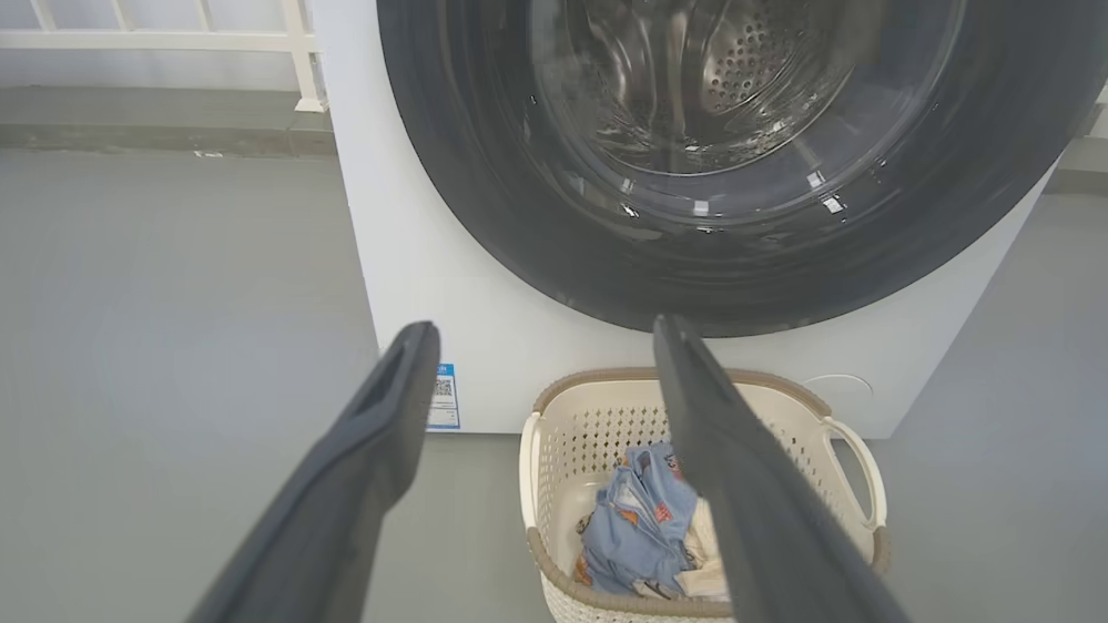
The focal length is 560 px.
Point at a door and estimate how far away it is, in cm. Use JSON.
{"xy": [474, 216], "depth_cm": 41.0}
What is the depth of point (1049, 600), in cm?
49.0
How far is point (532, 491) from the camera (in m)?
0.436
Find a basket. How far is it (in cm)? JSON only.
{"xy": [571, 428], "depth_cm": 55.3}
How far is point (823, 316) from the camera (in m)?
0.449
